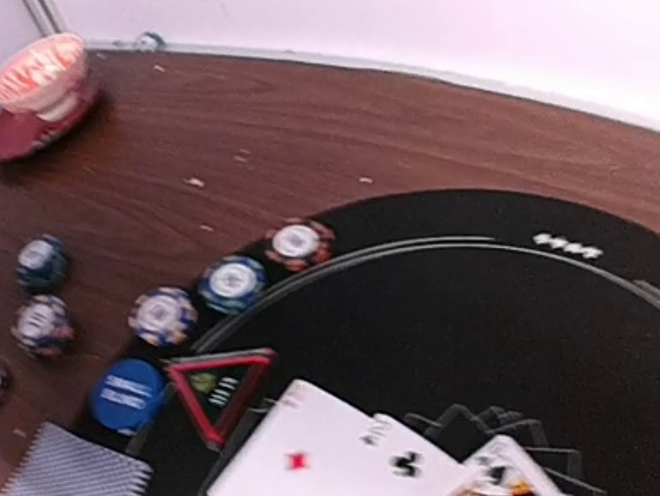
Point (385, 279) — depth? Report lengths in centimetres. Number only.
36.5

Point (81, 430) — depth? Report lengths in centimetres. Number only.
33.1

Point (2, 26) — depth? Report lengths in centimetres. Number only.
66.3

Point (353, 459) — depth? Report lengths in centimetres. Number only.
29.1

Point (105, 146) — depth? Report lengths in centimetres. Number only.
52.8

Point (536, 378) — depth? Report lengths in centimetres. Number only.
30.4

